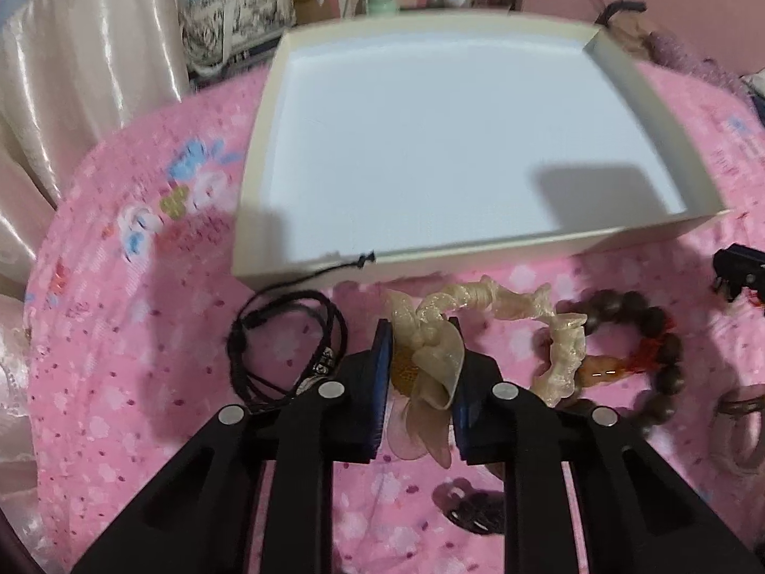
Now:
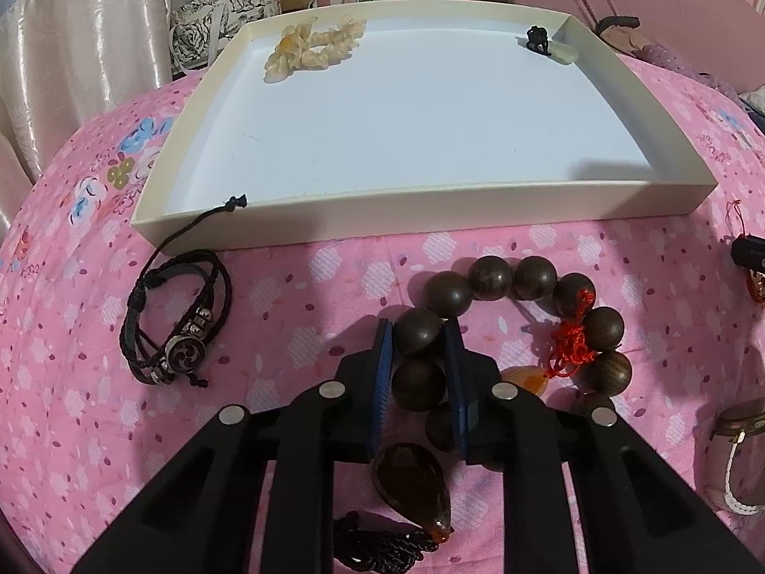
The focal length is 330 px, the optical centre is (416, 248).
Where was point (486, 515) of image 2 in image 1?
hidden
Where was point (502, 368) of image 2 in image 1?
[574, 371]
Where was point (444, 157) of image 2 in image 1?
[515, 191]
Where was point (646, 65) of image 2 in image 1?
[666, 75]
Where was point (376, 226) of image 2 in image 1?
[476, 265]
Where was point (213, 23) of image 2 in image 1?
[225, 18]
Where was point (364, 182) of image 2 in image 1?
[451, 218]
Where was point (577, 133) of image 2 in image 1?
[616, 160]
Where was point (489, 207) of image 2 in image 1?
[564, 247]
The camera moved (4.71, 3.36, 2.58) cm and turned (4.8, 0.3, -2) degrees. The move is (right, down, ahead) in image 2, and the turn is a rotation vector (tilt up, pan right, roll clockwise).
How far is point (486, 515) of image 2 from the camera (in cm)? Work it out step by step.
Same point in image 1: hidden, so can't triangulate
Estimated depth ≈ 8.9 cm
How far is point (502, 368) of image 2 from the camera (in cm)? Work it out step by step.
Same point in image 1: (574, 371)
Lens distortion: too large to triangulate
Estimated depth ≈ 12.1 cm
